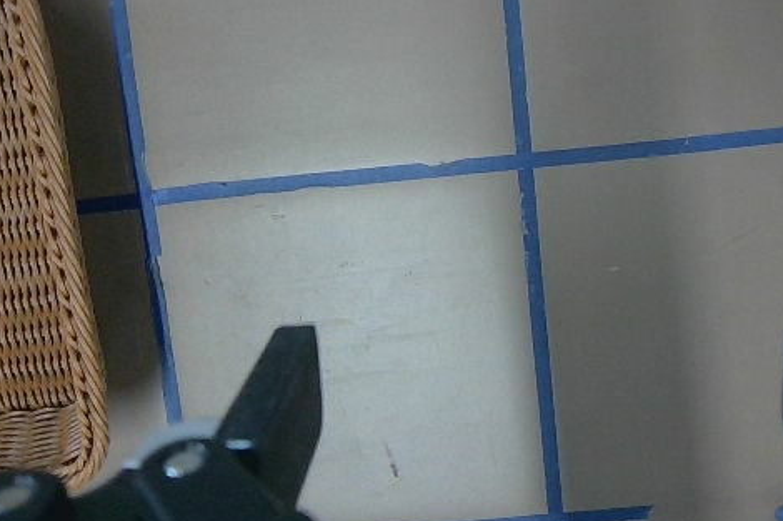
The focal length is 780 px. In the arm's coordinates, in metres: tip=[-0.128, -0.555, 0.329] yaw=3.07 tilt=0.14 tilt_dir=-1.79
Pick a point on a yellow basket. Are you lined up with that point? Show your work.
Yellow basket: pixel (27, 396)
Spot straight below the gripper: (516, 179)
Gap right in the image ≈ -0.299 m
Gap up in the image ≈ -0.128 m
Image right, in the arm's axes = (cos(yaw), sin(yaw)) = (cos(3.07), sin(3.07)) = (-0.997, 0.072)
Image up, in the arm's axes = (-sin(yaw), cos(yaw)) = (-0.072, -0.997)
Move = gap right × image right + gap up × image up = -0.299 × (-0.997, 0.072) + (-0.128) × (-0.072, -0.997) = (0.307, 0.106) m
Goal = tip + move = (-0.128, -0.555) + (0.307, 0.106) = (0.179, -0.449) m
Length of the move = √(0.307² + 0.106²) = 0.325 m
Lined up (within 0.02 m)? 0.325 ≥ 0.02, so no
